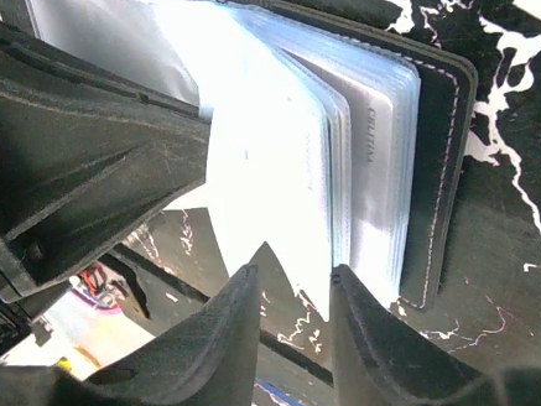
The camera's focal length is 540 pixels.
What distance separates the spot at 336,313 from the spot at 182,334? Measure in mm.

about 41 millimetres

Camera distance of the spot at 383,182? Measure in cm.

about 14.9 centimetres

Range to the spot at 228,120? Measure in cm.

about 16.8 centimetres

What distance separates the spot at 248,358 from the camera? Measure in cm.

about 11.8 centimetres

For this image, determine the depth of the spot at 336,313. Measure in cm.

about 12.2 centimetres

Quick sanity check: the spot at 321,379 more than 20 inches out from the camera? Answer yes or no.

no

